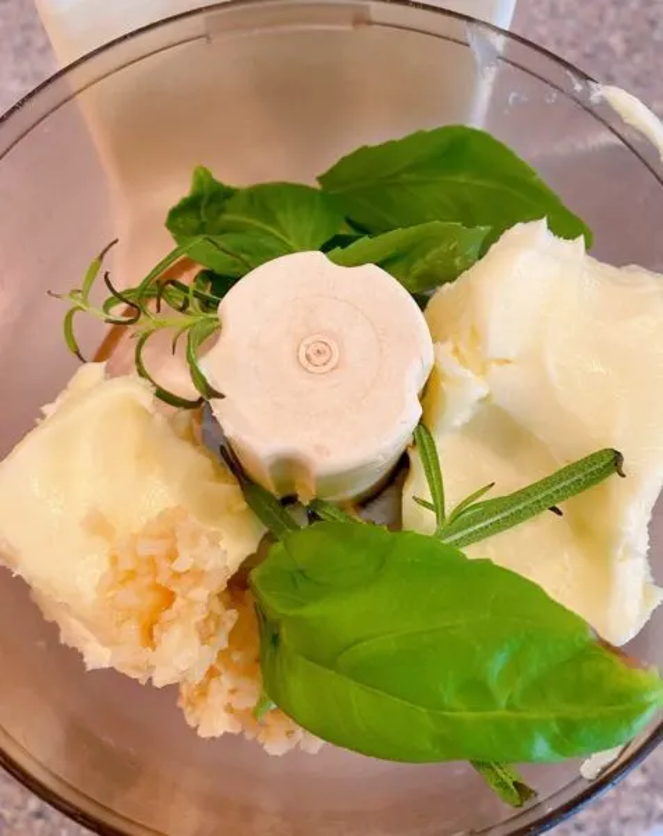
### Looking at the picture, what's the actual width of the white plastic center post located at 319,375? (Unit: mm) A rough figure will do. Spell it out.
thirty-six millimetres

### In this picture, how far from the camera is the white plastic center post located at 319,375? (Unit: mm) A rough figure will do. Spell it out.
two hundred thirty-eight millimetres

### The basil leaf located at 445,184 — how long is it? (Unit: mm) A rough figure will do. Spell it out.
forty-five millimetres

